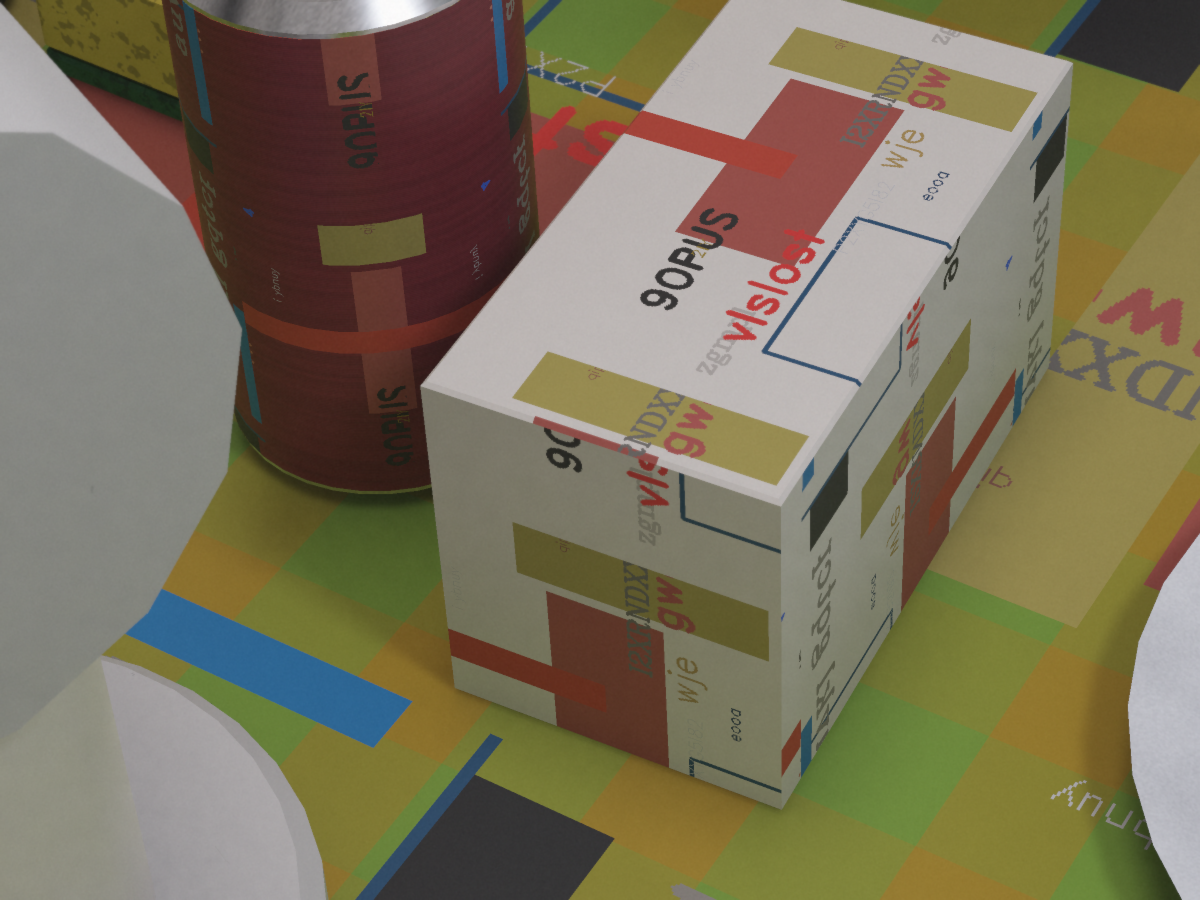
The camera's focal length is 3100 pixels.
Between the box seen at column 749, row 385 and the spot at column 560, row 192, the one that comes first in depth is the box seen at column 749, row 385.
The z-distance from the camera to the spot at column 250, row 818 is 523 millimetres.
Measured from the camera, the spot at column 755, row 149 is 573 millimetres away.
